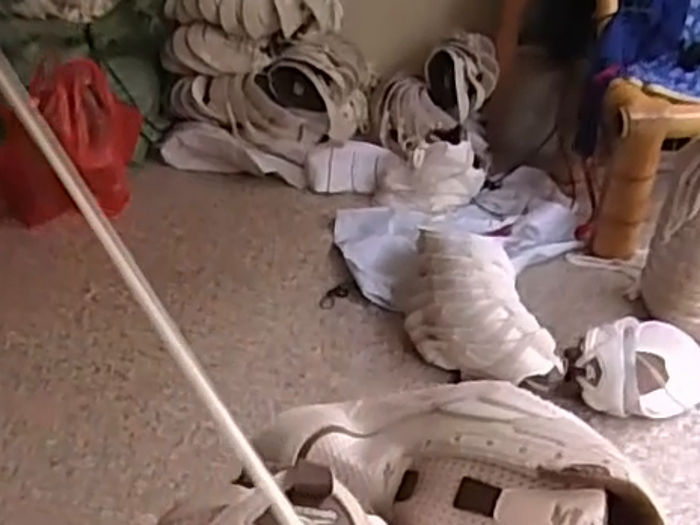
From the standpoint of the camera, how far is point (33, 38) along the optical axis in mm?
1809

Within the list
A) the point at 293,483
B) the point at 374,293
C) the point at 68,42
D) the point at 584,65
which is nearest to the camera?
the point at 293,483

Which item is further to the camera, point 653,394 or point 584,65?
point 584,65

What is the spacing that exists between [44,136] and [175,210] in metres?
1.556

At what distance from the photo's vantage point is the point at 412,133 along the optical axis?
78.18 inches

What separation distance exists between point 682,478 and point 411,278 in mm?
589

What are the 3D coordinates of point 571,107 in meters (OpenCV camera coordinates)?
(0.448, -0.314, 1.737)

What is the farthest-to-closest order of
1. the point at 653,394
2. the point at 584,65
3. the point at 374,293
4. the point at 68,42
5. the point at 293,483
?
the point at 68,42 > the point at 584,65 > the point at 374,293 > the point at 653,394 > the point at 293,483

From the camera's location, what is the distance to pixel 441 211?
1.715 metres

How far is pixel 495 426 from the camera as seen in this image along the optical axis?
16.34 inches

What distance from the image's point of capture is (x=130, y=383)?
50.80 inches

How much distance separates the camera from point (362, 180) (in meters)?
1.866

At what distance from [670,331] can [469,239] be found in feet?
1.153

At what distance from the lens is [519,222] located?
1.677m

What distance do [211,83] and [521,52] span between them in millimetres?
739

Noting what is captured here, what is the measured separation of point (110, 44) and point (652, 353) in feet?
4.349

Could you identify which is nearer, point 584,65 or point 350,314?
point 350,314

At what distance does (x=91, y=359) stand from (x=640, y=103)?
108.9cm

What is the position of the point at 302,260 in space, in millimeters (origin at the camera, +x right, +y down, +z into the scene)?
(-92, -4, 1665)

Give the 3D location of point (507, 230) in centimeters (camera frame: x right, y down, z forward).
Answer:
(30.7, -6.3, 166.7)

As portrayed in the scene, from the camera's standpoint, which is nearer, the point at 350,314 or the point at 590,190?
the point at 350,314

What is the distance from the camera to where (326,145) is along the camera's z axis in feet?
6.395

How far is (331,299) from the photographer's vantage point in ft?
5.057
